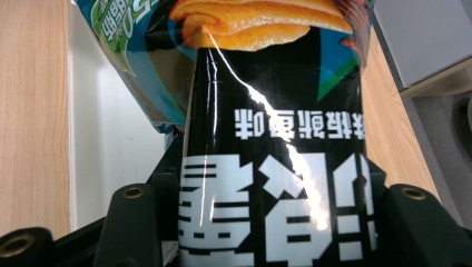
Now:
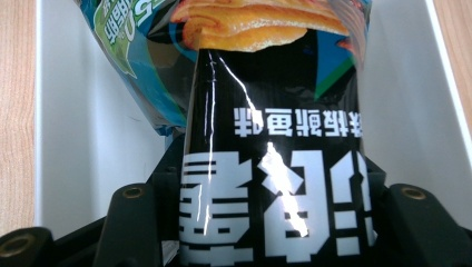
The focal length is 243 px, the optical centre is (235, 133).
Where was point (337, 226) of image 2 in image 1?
moved
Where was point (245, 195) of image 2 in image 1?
moved
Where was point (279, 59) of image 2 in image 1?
moved
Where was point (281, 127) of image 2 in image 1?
moved
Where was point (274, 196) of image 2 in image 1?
moved
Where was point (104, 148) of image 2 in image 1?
[108, 156]
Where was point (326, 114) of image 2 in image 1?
moved
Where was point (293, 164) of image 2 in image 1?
moved
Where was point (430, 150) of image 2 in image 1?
hidden
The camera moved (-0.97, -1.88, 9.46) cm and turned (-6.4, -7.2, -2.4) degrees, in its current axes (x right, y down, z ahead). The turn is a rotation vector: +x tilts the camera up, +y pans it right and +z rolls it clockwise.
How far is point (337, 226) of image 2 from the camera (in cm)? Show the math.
Match in image 1: it moved, so can't triangulate
Depth by eye ≈ 6.0 cm
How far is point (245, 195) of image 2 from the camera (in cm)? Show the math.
Match in image 1: it moved, so can't triangulate
Depth by eye ≈ 6.0 cm
